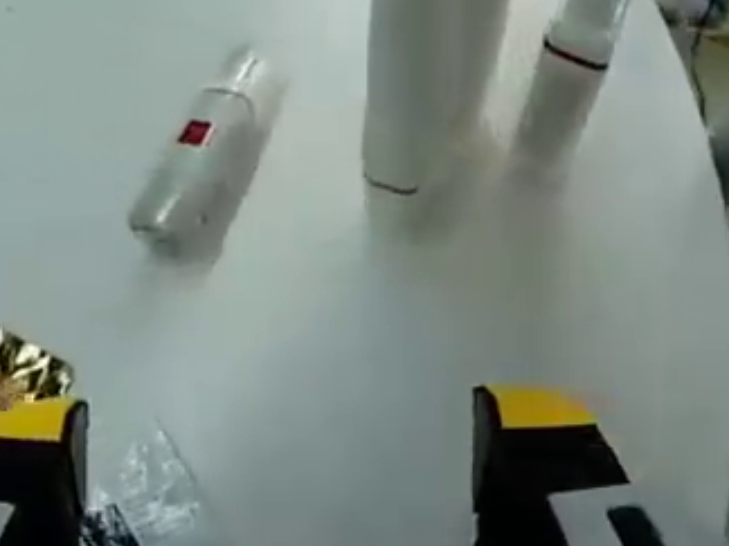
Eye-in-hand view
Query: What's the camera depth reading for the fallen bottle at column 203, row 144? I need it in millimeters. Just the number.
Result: 200
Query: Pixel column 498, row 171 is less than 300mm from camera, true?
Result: Yes.
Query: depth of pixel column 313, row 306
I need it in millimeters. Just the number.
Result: 200
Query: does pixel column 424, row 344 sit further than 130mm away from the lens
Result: Yes.
